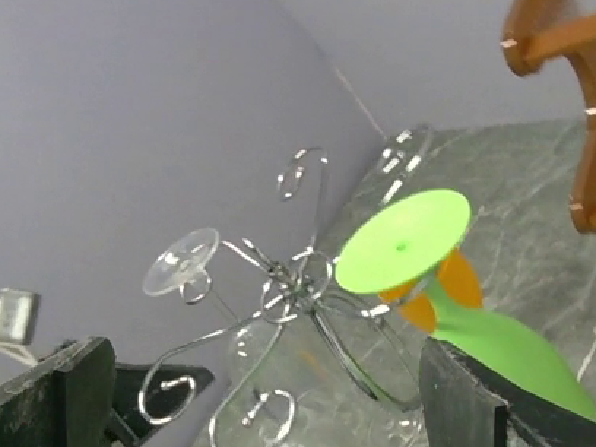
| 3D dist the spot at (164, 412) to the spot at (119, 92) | 51.6 centimeters. |
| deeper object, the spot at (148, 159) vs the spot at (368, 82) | The spot at (368, 82). |
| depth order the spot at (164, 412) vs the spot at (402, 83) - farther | The spot at (402, 83). |
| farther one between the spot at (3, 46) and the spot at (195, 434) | The spot at (195, 434). |
